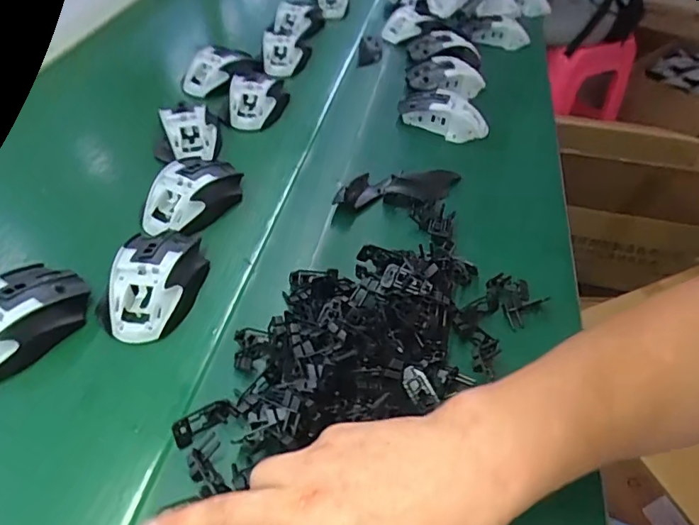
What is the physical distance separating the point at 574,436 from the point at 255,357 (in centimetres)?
22.6

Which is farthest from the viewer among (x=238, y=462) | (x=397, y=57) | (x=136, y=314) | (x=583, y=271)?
(x=583, y=271)

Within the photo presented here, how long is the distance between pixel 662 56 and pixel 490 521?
163.5 centimetres

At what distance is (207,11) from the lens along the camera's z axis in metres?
1.094

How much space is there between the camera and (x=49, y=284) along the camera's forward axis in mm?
421

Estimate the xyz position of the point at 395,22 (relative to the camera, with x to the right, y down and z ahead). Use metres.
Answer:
(0.067, -0.352, 0.754)

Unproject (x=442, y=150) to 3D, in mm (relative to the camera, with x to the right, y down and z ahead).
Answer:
(116, -141, 646)

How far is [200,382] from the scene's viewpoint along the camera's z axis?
15.31 inches

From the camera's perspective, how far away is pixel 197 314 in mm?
434

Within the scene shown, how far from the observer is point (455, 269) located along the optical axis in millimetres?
472

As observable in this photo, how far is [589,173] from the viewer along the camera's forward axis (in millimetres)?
866

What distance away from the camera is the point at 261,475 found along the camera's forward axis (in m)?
0.294

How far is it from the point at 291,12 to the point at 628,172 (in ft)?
1.970

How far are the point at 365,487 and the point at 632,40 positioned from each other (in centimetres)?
130.2

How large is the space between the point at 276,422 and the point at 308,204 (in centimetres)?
27.4

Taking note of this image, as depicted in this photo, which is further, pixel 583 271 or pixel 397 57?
pixel 583 271

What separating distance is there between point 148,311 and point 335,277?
156 millimetres

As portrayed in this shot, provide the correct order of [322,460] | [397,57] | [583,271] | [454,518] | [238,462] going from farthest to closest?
[583,271], [397,57], [238,462], [322,460], [454,518]

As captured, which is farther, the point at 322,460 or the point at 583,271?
the point at 583,271

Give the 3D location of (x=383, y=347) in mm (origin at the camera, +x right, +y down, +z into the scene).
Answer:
(26, 65, 395)

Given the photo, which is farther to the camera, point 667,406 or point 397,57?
point 397,57

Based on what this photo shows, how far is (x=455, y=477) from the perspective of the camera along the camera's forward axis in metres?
0.251

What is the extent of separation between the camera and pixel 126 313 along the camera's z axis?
0.415m
